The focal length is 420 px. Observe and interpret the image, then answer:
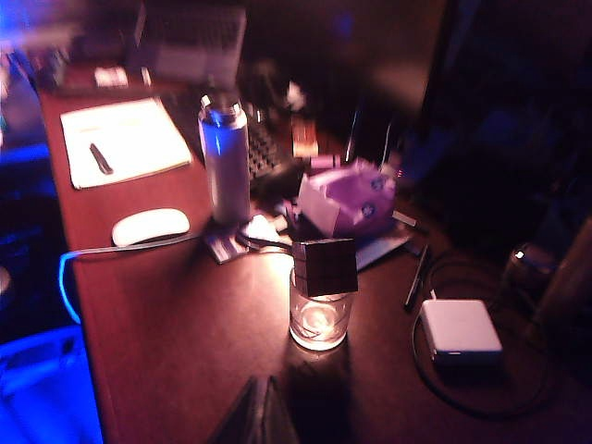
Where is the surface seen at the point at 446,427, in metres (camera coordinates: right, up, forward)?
(0.154, -0.221, 0.450)

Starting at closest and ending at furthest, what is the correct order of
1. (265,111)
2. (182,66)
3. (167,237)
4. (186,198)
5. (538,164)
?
(167,237)
(186,198)
(538,164)
(265,111)
(182,66)

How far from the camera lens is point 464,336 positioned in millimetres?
508

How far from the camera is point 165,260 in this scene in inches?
24.73

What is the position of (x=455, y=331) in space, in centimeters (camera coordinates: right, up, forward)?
(18.7, -13.5, 51.2)

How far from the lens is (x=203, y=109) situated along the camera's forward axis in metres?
0.603

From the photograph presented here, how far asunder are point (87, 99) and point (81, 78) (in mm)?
139

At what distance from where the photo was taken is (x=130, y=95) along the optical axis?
1.066m

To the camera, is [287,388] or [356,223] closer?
[287,388]

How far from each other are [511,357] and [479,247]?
0.665ft

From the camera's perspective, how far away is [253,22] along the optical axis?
1158 millimetres

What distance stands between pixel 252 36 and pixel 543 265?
0.952 m

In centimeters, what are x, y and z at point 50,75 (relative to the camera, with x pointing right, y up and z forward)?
(-67.5, 39.1, 113.6)

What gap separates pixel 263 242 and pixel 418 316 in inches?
10.07

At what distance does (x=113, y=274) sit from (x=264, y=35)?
0.792 m

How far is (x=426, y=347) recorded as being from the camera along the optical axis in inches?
20.74

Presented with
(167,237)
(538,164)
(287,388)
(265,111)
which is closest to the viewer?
(287,388)

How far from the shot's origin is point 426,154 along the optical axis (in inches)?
33.57

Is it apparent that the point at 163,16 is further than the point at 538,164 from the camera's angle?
Yes

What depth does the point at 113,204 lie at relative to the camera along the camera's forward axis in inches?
28.63

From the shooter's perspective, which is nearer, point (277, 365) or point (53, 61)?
point (277, 365)

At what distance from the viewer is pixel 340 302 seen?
47.2 cm

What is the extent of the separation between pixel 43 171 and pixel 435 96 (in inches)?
45.57
